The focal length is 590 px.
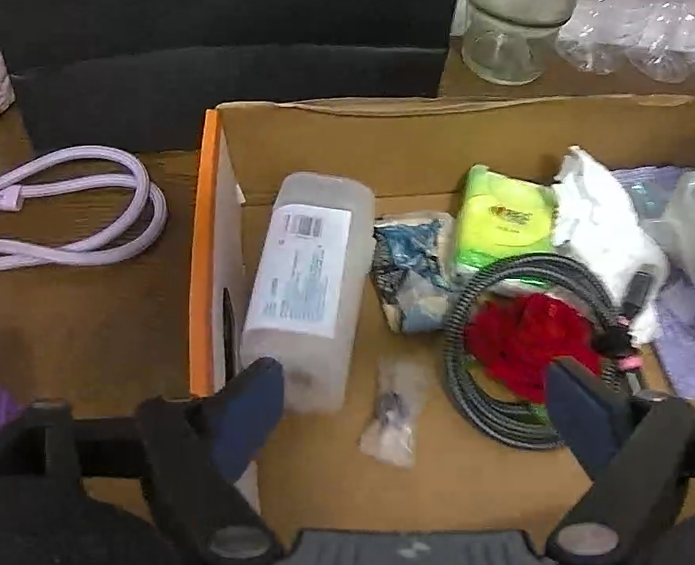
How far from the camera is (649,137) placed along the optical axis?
30.2 cm

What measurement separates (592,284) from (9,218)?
0.32 meters

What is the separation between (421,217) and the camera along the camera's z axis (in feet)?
1.00

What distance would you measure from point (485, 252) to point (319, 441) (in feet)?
0.39

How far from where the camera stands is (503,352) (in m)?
0.25

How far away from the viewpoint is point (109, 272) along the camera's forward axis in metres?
0.30

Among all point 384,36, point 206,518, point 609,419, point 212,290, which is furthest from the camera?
point 384,36

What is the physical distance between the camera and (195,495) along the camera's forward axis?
74 mm

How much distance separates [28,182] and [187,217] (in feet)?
0.36

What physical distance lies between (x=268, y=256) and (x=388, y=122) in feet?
0.32

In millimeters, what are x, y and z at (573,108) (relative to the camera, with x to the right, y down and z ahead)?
(116, -89, 280)

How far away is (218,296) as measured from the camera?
225 mm

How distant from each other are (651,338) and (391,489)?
14.9cm

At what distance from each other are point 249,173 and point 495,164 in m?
0.13

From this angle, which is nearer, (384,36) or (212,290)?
(212,290)

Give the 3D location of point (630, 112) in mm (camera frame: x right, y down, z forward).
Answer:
(152, -91, 286)

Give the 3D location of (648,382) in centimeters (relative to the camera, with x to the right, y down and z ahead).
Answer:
(14.7, 5.3, 26.5)

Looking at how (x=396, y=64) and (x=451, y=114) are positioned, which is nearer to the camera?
(x=451, y=114)

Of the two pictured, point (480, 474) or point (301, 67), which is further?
point (301, 67)

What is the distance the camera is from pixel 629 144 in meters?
0.30

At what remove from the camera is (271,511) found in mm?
237

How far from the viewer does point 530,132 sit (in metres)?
0.29

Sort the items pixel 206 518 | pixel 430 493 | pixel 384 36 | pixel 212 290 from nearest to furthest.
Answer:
1. pixel 206 518
2. pixel 212 290
3. pixel 430 493
4. pixel 384 36
